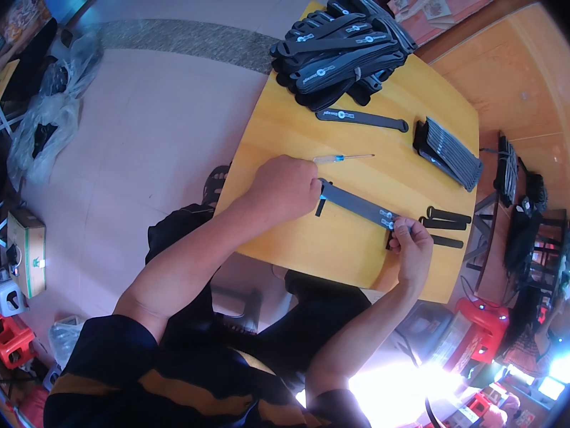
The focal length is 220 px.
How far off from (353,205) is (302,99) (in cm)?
20.1

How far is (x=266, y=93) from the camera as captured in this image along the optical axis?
1.087 ft

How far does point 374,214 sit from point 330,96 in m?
0.218

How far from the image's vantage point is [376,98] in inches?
14.78

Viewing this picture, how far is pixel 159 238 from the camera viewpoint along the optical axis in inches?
12.59

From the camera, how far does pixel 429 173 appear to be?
394 millimetres

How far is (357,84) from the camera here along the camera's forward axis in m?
0.335

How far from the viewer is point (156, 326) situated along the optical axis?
0.239m

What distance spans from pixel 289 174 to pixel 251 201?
2.29 inches

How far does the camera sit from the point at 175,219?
1.196 feet

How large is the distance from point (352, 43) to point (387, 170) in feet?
0.774

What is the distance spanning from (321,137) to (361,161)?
0.273ft

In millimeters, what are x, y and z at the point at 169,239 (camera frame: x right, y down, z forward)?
(-188, 42, 321)

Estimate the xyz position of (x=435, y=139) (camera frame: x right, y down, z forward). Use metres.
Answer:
(0.299, -0.147, 0.341)

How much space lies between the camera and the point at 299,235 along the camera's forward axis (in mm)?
356

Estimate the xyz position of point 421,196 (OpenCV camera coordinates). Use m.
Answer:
(0.284, -0.036, 0.391)

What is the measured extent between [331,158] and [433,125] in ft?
0.785

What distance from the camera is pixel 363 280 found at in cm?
37.9
